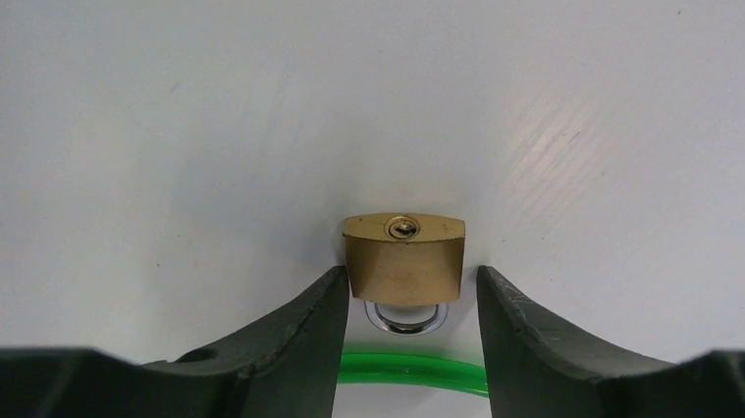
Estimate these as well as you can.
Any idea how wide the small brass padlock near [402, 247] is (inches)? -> The small brass padlock near [402, 247] is approximately 1.4in in width.
